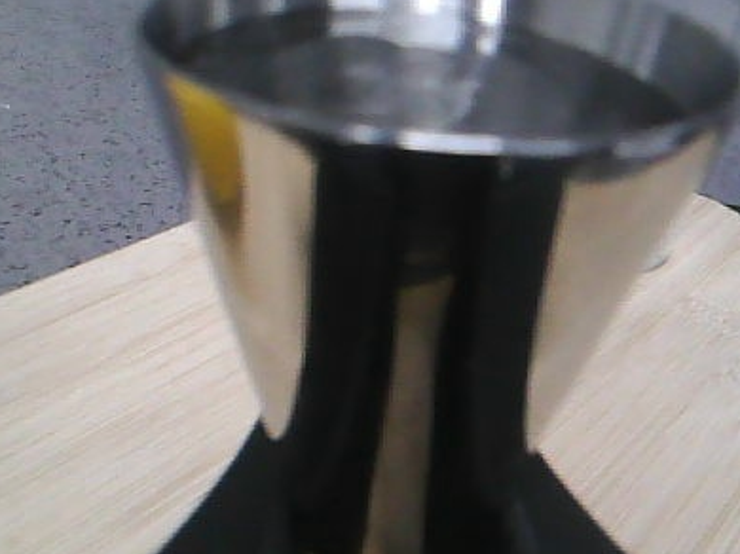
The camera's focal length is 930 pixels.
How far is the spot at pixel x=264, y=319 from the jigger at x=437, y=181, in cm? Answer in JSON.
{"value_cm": 2.3}
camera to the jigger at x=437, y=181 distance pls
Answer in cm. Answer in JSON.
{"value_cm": 5.9}
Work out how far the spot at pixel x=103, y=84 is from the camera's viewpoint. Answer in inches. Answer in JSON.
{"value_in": 15.5}
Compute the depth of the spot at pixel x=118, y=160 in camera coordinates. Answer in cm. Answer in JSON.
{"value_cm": 33.7}
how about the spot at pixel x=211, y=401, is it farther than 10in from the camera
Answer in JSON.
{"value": false}
